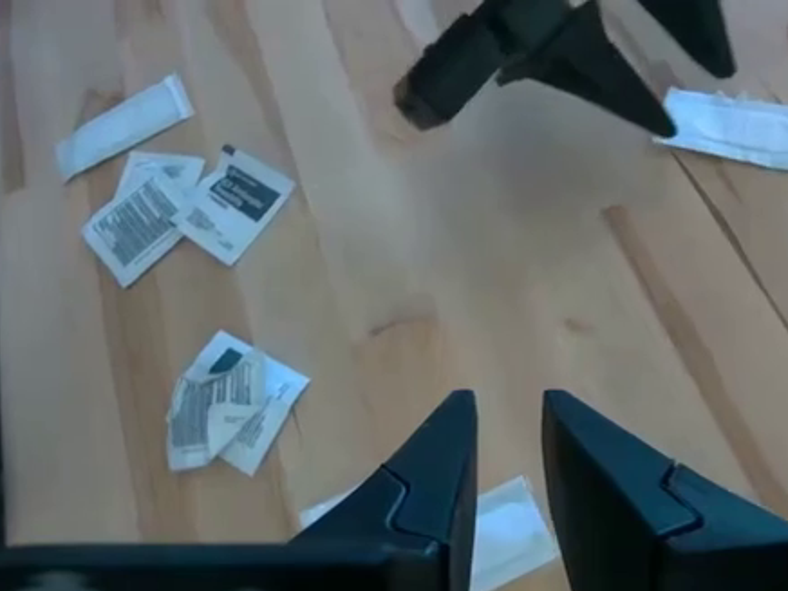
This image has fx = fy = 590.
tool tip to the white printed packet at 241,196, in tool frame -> Left: 131 millimetres, then up: 7 millimetres, then forward: 224 millimetres
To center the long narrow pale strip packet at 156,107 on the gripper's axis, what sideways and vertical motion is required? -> Left: 198 millimetres, then up: 52 millimetres
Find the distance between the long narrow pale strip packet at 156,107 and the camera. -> 355 millimetres
